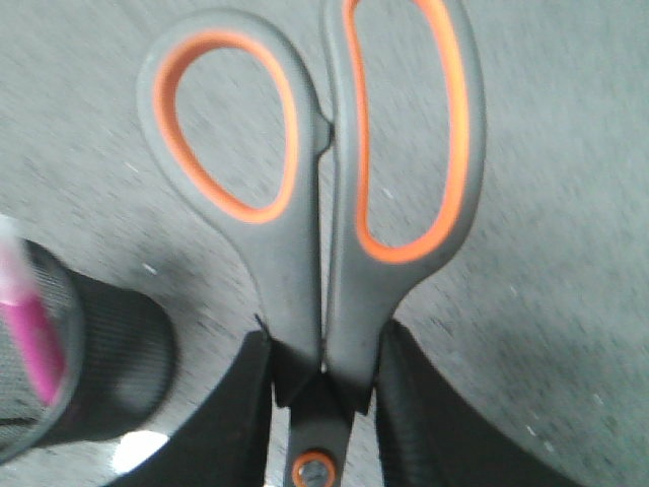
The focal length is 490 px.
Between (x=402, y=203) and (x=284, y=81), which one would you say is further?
(x=402, y=203)

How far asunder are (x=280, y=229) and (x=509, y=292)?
0.20 meters

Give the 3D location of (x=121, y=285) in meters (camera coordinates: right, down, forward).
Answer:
(-0.122, 0.031, 0.295)

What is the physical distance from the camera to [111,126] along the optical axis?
33.4 centimetres

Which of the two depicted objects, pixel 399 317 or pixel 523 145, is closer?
pixel 399 317

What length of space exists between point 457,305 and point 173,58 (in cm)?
20.9

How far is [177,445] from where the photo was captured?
71mm

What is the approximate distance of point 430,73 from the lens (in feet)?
1.05

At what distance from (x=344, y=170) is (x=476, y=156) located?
0.03m

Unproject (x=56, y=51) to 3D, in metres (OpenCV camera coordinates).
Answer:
(-0.195, -0.131, 0.360)

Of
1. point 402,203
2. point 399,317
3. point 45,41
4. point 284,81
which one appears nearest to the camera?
point 284,81

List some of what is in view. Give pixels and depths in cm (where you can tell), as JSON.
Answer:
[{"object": "pen", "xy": [29, 329], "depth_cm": 19.0}, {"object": "scissors", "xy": [325, 203]}, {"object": "bin", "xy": [113, 376], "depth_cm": 22.3}]

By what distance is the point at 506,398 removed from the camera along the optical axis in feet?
0.83

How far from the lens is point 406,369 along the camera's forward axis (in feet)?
0.30

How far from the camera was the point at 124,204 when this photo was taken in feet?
1.03

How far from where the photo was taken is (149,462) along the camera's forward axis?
2.65 inches

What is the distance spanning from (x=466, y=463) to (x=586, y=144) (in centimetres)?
27.7

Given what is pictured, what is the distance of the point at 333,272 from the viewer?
0.11 m
